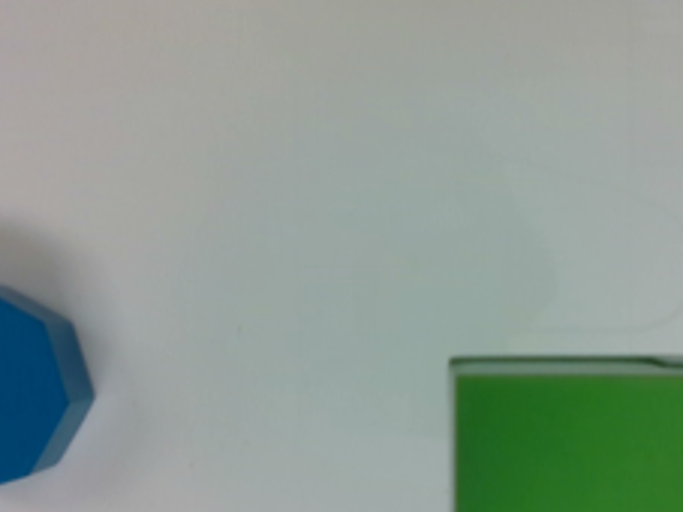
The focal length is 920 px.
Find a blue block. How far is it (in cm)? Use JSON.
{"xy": [16, 377], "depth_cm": 31.8}
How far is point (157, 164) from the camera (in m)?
0.345
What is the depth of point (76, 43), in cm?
34.4
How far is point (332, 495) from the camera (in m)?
0.349
